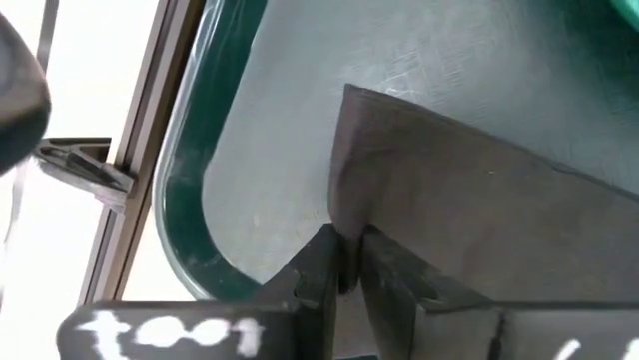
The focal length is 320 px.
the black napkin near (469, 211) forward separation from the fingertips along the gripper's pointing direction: 3.1 centimetres
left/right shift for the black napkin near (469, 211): 5.4 centimetres right
